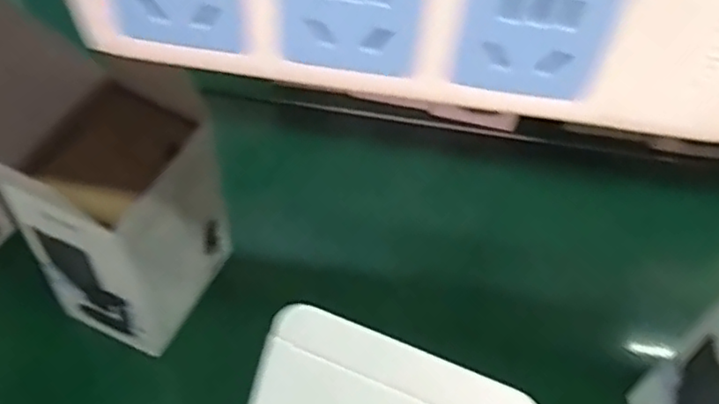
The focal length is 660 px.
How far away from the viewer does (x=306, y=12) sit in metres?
0.15

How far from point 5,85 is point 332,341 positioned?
580 mm

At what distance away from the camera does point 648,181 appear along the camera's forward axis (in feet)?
3.19

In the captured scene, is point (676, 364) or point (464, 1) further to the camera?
point (676, 364)

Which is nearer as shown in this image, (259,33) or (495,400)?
(259,33)

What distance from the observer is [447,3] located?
0.14 metres

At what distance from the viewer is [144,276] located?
2.089 ft

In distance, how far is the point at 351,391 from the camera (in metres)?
0.36

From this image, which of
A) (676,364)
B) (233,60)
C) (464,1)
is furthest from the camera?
(676,364)

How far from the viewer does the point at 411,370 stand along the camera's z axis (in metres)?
0.35

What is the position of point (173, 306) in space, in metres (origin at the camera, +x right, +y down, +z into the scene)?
(-0.199, 0.110, 0.712)

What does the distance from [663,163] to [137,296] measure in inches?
28.96

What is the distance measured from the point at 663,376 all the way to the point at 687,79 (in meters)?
0.58

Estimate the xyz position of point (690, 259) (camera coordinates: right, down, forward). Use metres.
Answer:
(0.502, 0.084, 1.015)

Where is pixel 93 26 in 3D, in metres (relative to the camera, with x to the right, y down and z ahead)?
(-0.066, -0.044, 0.160)

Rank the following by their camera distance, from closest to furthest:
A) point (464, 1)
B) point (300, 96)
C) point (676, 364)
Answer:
point (464, 1)
point (676, 364)
point (300, 96)

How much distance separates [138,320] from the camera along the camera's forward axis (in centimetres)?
66.4

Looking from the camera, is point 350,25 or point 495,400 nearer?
point 350,25

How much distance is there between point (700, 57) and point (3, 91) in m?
0.77

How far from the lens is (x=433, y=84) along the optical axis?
0.533 feet

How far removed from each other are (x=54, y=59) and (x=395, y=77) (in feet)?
2.31

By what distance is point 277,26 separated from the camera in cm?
15.5

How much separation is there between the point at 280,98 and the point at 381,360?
0.60 m
